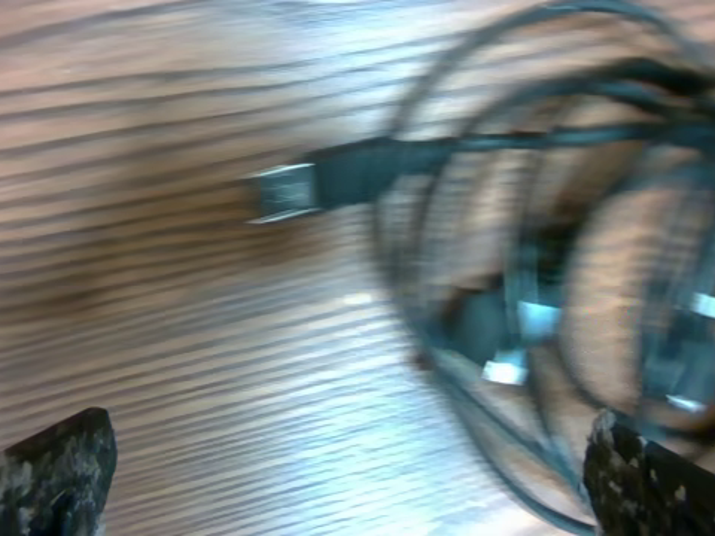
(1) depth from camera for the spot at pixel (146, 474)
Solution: Around 13.4 cm.
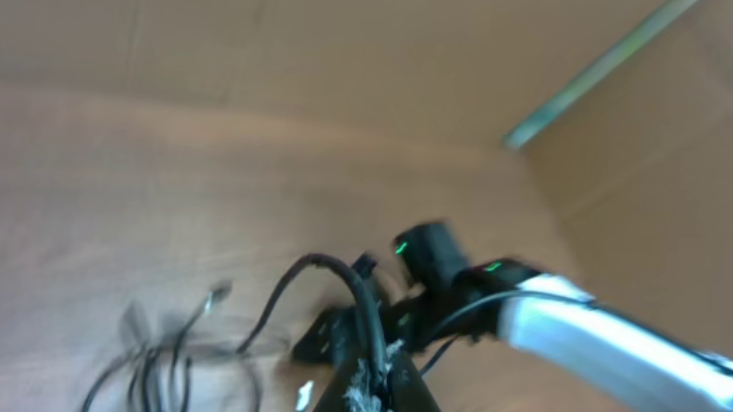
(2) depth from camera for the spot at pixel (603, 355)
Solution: Around 35.1 cm.
